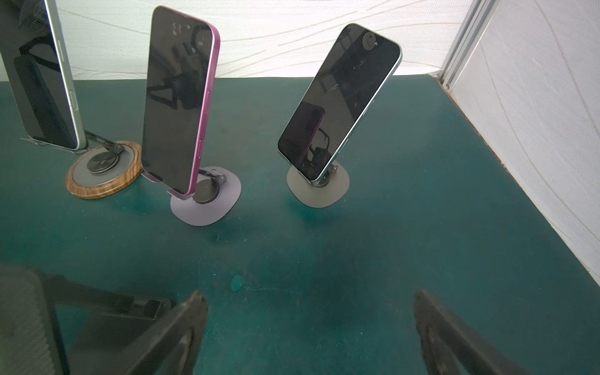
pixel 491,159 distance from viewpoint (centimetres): 32.4
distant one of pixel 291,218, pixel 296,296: pixel 291,218
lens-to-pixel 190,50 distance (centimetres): 17.1
